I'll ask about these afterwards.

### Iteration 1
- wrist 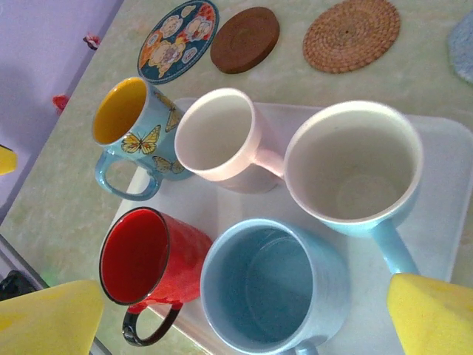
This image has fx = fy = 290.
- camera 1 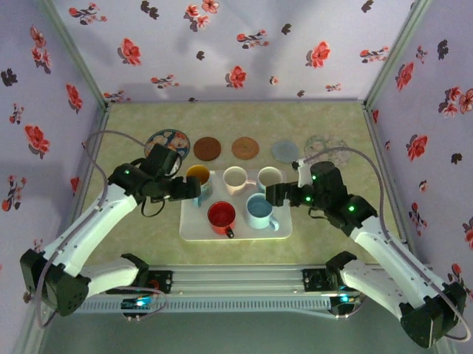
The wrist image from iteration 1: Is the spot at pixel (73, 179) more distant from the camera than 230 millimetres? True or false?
True
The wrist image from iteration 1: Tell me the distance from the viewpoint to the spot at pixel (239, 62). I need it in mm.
400 millimetres

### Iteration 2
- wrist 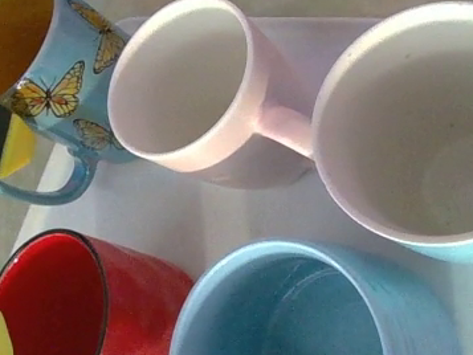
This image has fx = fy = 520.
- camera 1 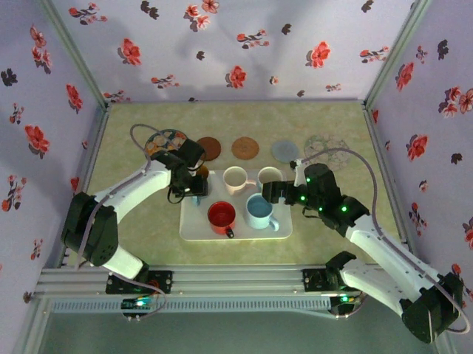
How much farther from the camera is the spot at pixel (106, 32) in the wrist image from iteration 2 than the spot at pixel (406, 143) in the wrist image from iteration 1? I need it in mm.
134 millimetres
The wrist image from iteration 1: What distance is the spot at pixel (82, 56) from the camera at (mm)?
715 millimetres
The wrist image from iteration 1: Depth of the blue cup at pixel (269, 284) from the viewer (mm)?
274 millimetres
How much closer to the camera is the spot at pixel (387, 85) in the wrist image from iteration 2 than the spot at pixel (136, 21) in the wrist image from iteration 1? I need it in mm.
422 millimetres
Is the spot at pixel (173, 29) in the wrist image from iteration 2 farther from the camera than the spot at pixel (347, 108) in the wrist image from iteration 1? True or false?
True
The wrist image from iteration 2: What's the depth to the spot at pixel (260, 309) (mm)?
262 millimetres
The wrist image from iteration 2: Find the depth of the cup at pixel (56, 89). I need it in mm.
280 millimetres
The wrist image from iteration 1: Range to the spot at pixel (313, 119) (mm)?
200 millimetres
